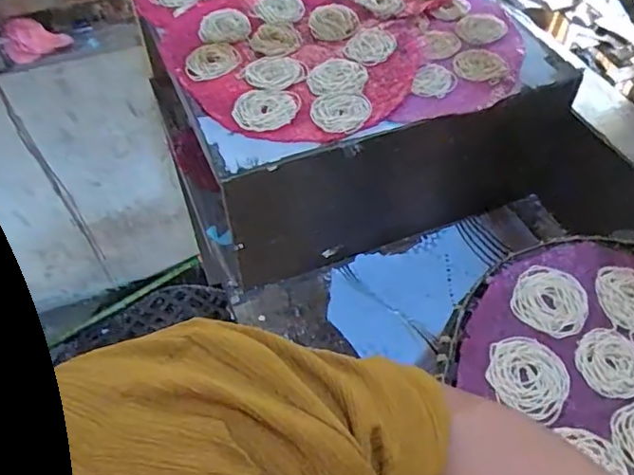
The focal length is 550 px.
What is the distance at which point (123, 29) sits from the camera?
122.9cm

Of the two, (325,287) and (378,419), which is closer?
(378,419)

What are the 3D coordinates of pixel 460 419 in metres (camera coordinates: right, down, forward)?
(0.096, 0.121, 0.359)

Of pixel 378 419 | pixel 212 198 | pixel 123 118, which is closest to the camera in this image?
pixel 378 419

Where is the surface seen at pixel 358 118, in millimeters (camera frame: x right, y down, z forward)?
(53, -151, 703)

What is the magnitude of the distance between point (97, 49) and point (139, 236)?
22.43 inches

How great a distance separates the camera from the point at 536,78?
773mm

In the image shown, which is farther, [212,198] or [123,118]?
[123,118]

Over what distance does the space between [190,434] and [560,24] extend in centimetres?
120.9

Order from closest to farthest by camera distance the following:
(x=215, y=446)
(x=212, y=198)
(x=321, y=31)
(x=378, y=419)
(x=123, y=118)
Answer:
1. (x=215, y=446)
2. (x=378, y=419)
3. (x=321, y=31)
4. (x=212, y=198)
5. (x=123, y=118)

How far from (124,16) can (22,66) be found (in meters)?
0.25

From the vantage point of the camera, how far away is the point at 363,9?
849mm

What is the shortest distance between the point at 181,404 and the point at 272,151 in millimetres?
460

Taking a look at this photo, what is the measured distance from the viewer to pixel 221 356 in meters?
0.27

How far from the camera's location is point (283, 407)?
260 millimetres

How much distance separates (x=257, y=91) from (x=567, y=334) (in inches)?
18.62

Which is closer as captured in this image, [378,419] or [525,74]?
[378,419]

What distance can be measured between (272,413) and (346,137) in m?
0.47

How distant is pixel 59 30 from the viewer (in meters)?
1.19

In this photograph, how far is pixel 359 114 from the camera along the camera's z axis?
705 millimetres

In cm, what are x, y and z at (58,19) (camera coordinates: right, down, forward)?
(-53.2, -45.0, 116.6)

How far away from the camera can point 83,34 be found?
118.0 cm

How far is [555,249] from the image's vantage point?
598mm
